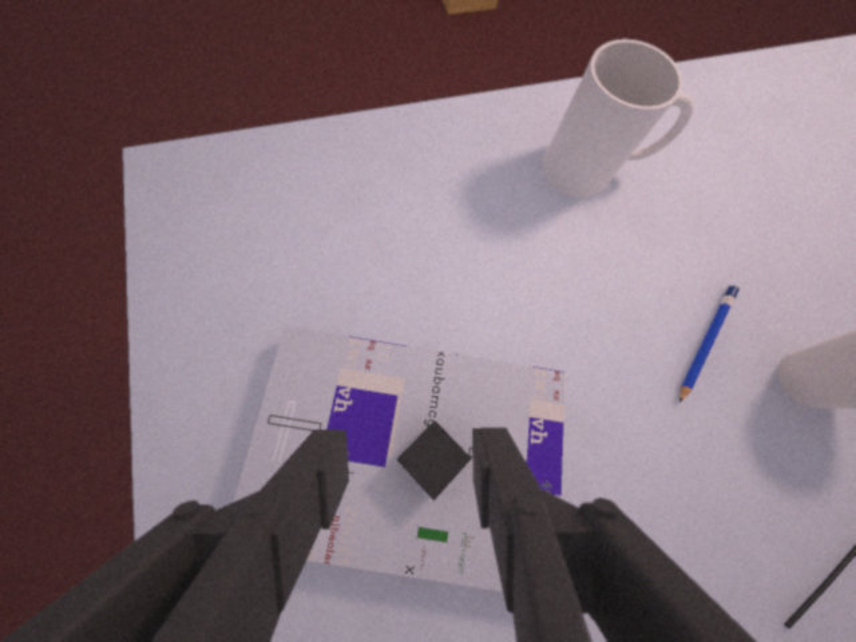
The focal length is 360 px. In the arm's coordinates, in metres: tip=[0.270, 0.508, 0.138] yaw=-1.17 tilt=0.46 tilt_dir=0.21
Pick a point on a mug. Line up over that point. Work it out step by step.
Mug: pixel (613, 122)
Where the gripper would land: (407, 443)
Error right in the image ≈ 0.171 m
Error up in the image ≈ 0.255 m
Image right, in the arm's axes = (cos(yaw), sin(yaw)) = (cos(-1.17), sin(-1.17)) = (0.390, -0.921)
Image up, in the arm's axes = (-sin(yaw), cos(yaw)) = (0.921, 0.390)
Move = error right · image right + error up · image up = 0.171 · (0.390, -0.921) + 0.255 · (0.921, 0.390) = (0.302, -0.058) m
Target = tip + move = (0.270, 0.508) + (0.302, -0.058) = (0.572, 0.450) m
Distance to move = √(0.302² + (-0.058)²) = 0.308 m
Lined up to begin with (within 0.02 m)? 0.308 ≥ 0.02, so no
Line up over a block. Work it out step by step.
Block: pixel (434, 459)
Where the gripper would land: (407, 443)
Error right in the image ≈ 0.019 m
Error up in the image ≈ -0.010 m
Image right, in the arm's axes = (cos(yaw), sin(yaw)) = (cos(-1.17), sin(-1.17)) = (0.390, -0.921)
Image up, in the arm's axes = (-sin(yaw), cos(yaw)) = (0.921, 0.390)
Move = error right · image right + error up · image up = 0.019 · (0.390, -0.921) + (-0.010) · (0.921, 0.390) = (-0.002, -0.021) m
Target = tip + move = (0.270, 0.508) + (-0.002, -0.021) = (0.268, 0.487) m
Distance to move = √((-0.002)² + (-0.021)²) = 0.021 m
Lined up to begin with (within 0.02 m)? 0.021 ≥ 0.02, so no
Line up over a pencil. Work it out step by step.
Pencil: pixel (708, 341)
Where the gripper would land: (407, 443)
Error right in the image ≈ 0.282 m
Error up in the image ≈ 0.087 m
Image right, in the arm's axes = (cos(yaw), sin(yaw)) = (cos(-1.17), sin(-1.17)) = (0.390, -0.921)
Image up, in the arm's axes = (-sin(yaw), cos(yaw)) = (0.921, 0.390)
Move = error right · image right + error up · image up = 0.282 · (0.390, -0.921) + 0.087 · (0.921, 0.390) = (0.190, -0.226) m
Target = tip + move = (0.270, 0.508) + (0.190, -0.226) = (0.460, 0.282) m
Distance to move = √(0.190² + (-0.226)²) = 0.295 m
Lined up to begin with (within 0.02 m)? 0.295 ≥ 0.02, so no
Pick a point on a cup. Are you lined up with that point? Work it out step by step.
Cup: pixel (823, 373)
Where the gripper would land: (407, 443)
Error right in the image ≈ 0.345 m
Error up in the image ≈ 0.050 m
Image right, in the arm's axes = (cos(yaw), sin(yaw)) = (cos(-1.17), sin(-1.17)) = (0.390, -0.921)
Image up, in the arm's axes = (-sin(yaw), cos(yaw)) = (0.921, 0.390)
Move = error right · image right + error up · image up = 0.345 · (0.390, -0.921) + 0.050 · (0.921, 0.390) = (0.181, -0.298) m
Target = tip + move = (0.270, 0.508) + (0.181, -0.298) = (0.451, 0.210) m
Distance to move = √(0.181² + (-0.298)²) = 0.349 m
Lined up (within 0.02 m)? 0.349 ≥ 0.02, so no
